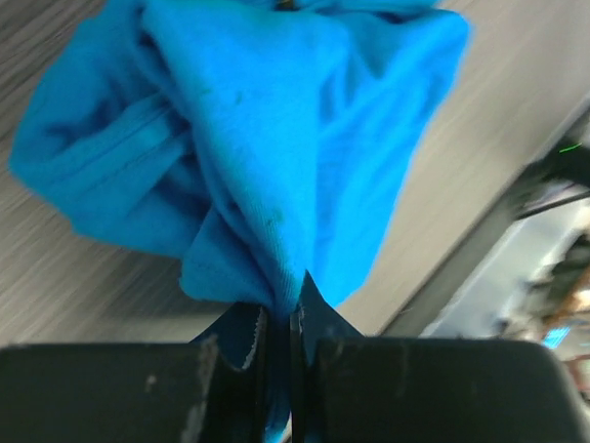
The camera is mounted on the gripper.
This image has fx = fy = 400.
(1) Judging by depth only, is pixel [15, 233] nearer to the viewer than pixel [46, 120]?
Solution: nope
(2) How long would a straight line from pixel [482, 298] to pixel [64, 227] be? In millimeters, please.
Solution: 673
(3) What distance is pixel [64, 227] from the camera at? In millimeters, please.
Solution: 161
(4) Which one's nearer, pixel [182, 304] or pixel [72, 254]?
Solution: pixel [72, 254]
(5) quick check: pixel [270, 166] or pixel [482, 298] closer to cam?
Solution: pixel [270, 166]
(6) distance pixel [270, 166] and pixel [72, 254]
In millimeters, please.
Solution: 114
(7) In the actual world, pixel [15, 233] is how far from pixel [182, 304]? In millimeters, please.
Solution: 96
